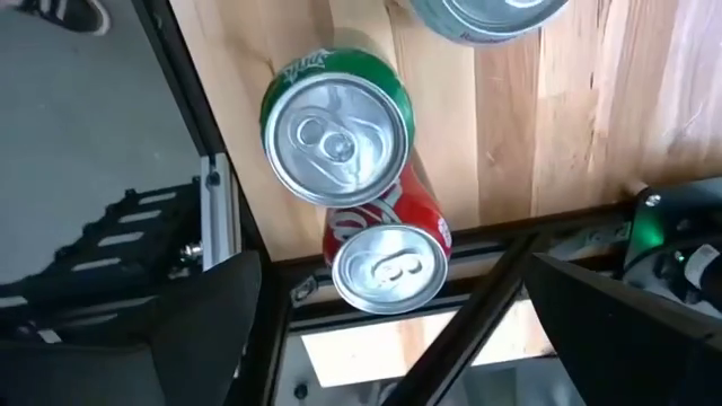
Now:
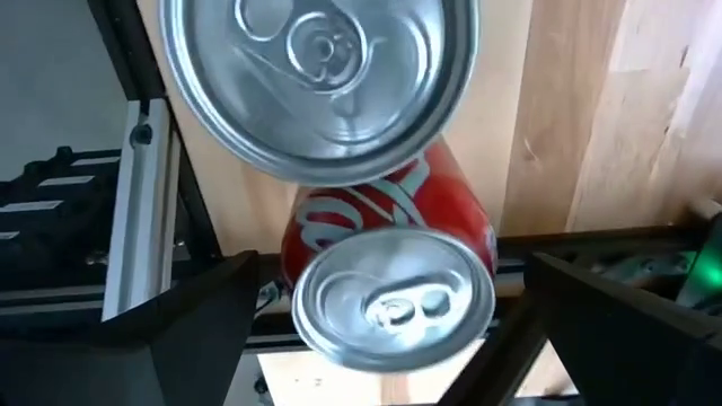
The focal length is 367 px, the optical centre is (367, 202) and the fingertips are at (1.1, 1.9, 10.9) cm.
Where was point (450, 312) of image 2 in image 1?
[423, 270]
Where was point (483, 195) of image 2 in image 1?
[461, 196]
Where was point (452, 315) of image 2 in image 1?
[424, 272]
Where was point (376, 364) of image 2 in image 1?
[386, 308]
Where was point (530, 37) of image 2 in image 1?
[477, 82]
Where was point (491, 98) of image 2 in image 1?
[455, 127]
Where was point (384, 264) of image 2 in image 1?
[381, 246]
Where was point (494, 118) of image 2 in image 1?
[460, 140]
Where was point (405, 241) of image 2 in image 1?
[391, 232]
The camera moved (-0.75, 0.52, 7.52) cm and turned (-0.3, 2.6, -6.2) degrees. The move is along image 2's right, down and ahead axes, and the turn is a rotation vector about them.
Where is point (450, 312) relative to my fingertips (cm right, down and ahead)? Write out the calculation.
In image 1: (423, 270)
Lens distortion: small
Corrected for the turn = (423, 270) rotated by (0.3, -2.6, 6.2) degrees = (399, 272)
Disparity in x = 399 - 450 = -51 px
Pixels from centre = 399 - 367 = 32 px
Depth = (focal length * move right - pixels from centre * move ahead) / disparity = (367 * (-0.75) - 32 * 7.52) / (-51) = (-275.25 - 240.64) / (-51) = -515.89 / (-51) = 10.1 cm
Right of the camera = (x - centre x) * depth / focal length = (450 - 367) * 10.1 / 367 = 2.3 cm
Down from the camera = (y - centre y) * depth / focal length = (312 - 202) * 10.1 / 367 = 3.0 cm
Offset = (right, down, depth) - fingertips = (2.3, 3.0, 10.1) - (1.1, 1.9, 10.9) = (1.2, 1.1, -0.8) cm
Between the fingers? yes
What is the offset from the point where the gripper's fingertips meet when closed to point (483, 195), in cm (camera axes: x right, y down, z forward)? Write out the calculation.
In image 1: (461, 196)
Lens distortion: small
Corrected for the turn = (461, 196) rotated by (0.3, -2.6, 6.2) degrees = (444, 203)
Disparity in x = 444 - 483 = -39 px
Pixels from centre = 444 - 367 = 77 px
Depth = (focal length * move right - pixels from centre * move ahead) / disparity = (367 * (-0.75) - 77 * 7.52) / (-39) = (-275.25 - 579.04) / (-39) = -854.29 / (-39) = 21.9 cm
Right of the camera = (x - centre x) * depth / focal length = (483 - 367) * 21.9 / 367 = 6.9 cm
Down from the camera = (y - centre y) * depth / focal length = (195 - 202) * 21.9 / 367 = -0.4 cm
Offset = (right, down, depth) - fingertips = (6.9, -0.4, 21.9) - (1.1, 1.9, 10.9) = (5.8, -2.3, 11.0) cm
Between the fingers? no
